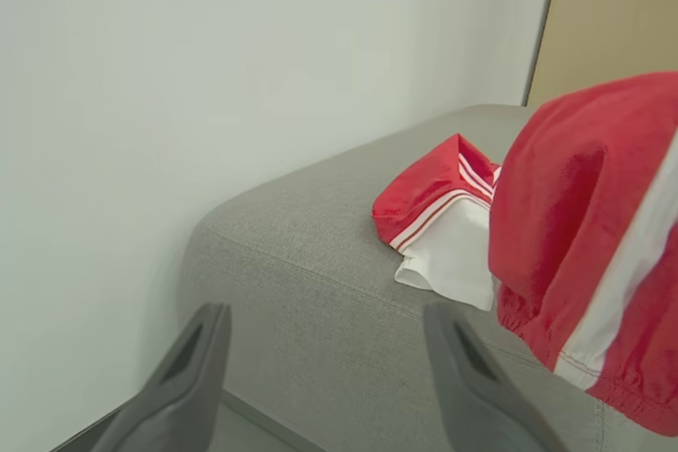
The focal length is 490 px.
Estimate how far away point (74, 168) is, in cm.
53.3
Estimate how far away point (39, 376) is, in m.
0.587
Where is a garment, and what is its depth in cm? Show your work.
Location: (636, 203)
Opposite edges: (606, 402), (654, 73)
Size in the image = sqrt((654 - 606)**2 + (402 - 73)**2) = 332 px
True size ~ 17.5 cm
Distance from the camera = focal length * true size / size in the image = 490 * 17.5 / 332 = 25.8 cm
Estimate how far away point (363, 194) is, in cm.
63.9
